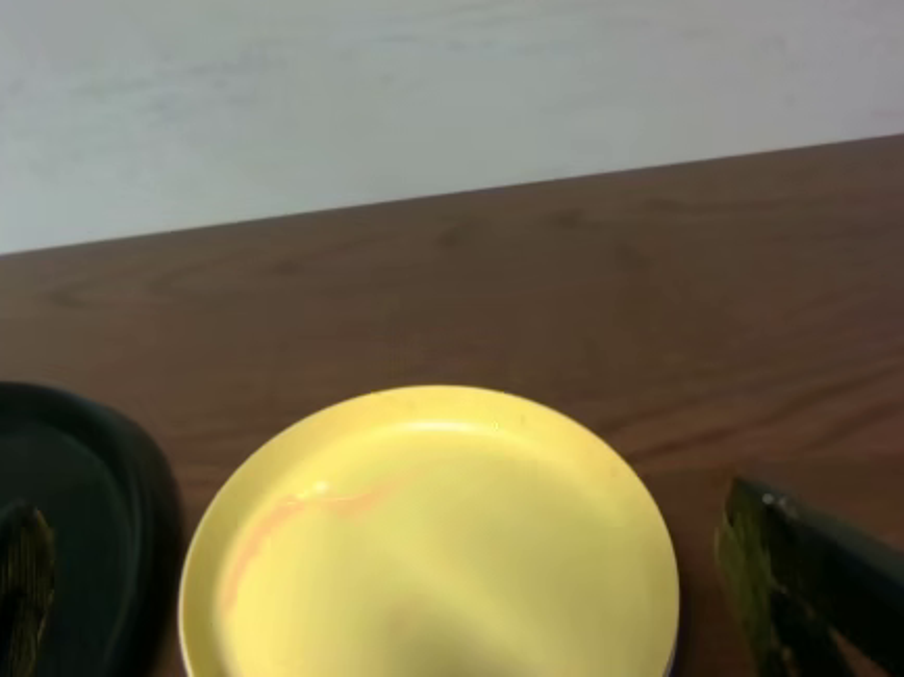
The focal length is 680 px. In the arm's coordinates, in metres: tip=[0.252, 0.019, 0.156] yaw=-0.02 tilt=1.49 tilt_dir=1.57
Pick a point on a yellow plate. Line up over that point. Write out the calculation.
Yellow plate: pixel (392, 625)
Going straight down, the gripper lands: below the image
Gap right in the image ≈ -0.018 m
Gap up in the image ≈ 0.101 m
Image right, in the arm's axes = (cos(yaw), sin(yaw)) = (cos(-0.02), sin(-0.02)) = (1.000, -0.020)
Image up, in the arm's axes = (-sin(yaw), cos(yaw)) = (0.020, 1.000)
Move = gap right · image right + gap up · image up = -0.018 · (1.000, -0.020) + 0.101 · (0.020, 1.000) = (-0.016, 0.101) m
Goal = tip + move = (0.252, 0.019) + (-0.016, 0.101) = (0.236, 0.120) m
Distance to move = √((-0.016)² + 0.101²) = 0.102 m
Lined up already (within 0.02 m)? 0.102 ≥ 0.02, so no
